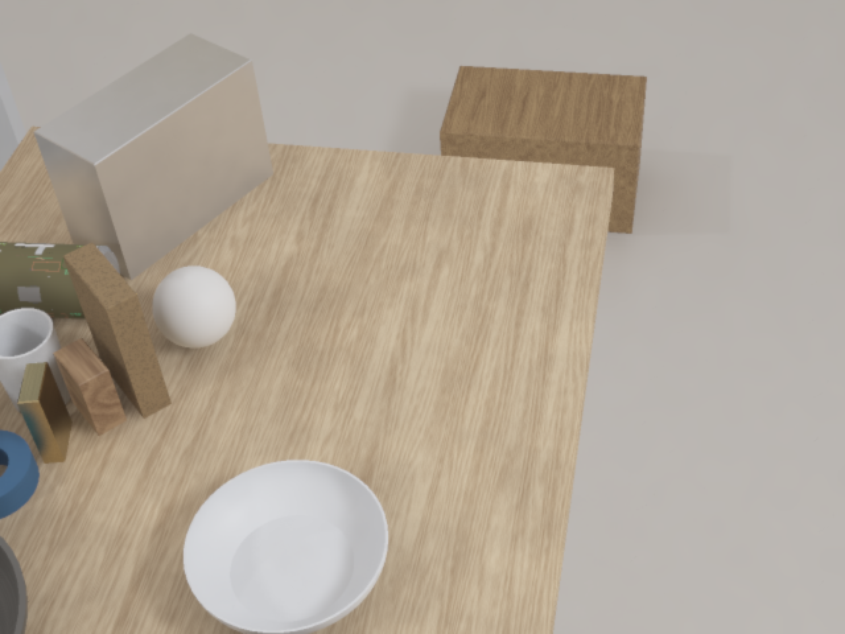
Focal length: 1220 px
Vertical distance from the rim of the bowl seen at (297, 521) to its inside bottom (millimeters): 26 mm
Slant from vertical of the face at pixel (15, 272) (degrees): 54 deg
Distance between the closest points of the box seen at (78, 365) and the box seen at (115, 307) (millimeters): 9 mm
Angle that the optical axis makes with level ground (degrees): 45 deg
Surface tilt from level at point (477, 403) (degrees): 0 deg
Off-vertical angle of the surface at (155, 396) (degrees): 0 deg
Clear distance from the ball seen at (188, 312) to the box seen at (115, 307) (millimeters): 19 mm
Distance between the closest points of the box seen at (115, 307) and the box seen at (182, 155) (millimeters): 73 mm
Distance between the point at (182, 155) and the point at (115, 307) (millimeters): 191 mm
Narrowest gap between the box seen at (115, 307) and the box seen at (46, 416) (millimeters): 39 mm
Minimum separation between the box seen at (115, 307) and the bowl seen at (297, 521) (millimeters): 104 mm
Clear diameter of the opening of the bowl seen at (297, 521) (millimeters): 115 mm
